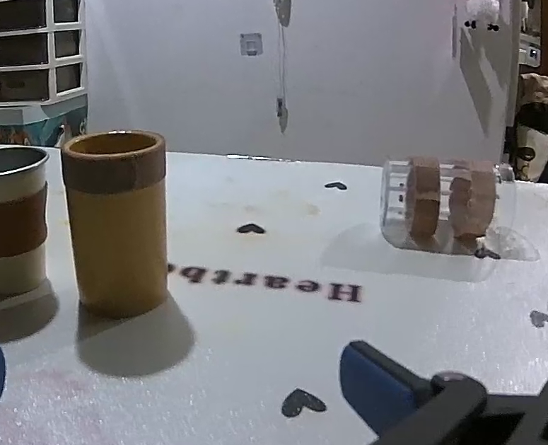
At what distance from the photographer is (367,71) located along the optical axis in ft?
4.125

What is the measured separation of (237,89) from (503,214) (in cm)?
97.2

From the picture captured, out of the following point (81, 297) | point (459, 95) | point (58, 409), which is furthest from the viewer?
point (459, 95)

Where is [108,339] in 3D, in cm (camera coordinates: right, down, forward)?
(-11.0, 8.0, 33.6)

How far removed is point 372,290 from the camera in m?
0.414

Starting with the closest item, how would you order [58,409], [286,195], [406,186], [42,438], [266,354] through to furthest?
1. [42,438]
2. [58,409]
3. [266,354]
4. [406,186]
5. [286,195]

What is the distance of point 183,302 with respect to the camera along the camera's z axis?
38.5 centimetres

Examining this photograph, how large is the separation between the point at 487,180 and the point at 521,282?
0.328ft

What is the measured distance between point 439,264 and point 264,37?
3.165ft

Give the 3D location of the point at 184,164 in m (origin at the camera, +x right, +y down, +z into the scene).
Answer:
(-0.121, -0.079, 0.705)

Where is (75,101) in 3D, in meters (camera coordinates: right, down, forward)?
(-0.534, -0.333, 1.332)

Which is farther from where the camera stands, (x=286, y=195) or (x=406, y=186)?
(x=286, y=195)

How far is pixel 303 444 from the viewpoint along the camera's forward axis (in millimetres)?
260

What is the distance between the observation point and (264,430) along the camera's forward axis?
10.57 inches

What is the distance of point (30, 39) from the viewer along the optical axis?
1.133m

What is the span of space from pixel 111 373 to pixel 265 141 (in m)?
1.111

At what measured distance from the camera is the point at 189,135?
1.395m

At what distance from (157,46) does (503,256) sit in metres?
1.112

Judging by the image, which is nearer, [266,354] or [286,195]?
[266,354]

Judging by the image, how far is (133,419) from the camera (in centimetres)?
26.7

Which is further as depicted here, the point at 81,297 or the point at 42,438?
the point at 81,297

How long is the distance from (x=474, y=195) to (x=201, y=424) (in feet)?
1.076

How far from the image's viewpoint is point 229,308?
1.259ft
